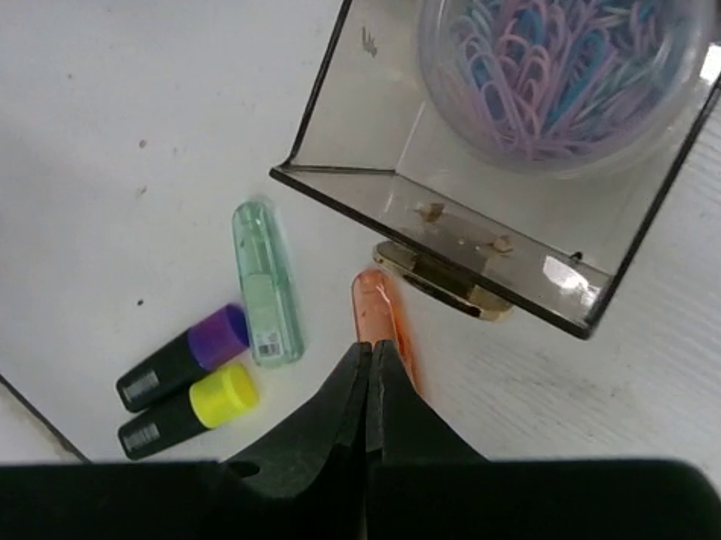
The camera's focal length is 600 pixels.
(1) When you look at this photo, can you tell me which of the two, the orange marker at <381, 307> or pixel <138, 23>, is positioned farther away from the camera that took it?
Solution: pixel <138, 23>
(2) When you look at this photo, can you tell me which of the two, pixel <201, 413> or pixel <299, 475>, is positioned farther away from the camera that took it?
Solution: pixel <201, 413>
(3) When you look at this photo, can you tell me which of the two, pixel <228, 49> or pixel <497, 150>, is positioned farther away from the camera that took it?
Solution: pixel <228, 49>
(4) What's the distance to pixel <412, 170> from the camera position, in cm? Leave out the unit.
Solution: 27.3
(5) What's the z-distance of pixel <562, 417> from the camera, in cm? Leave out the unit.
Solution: 25.5
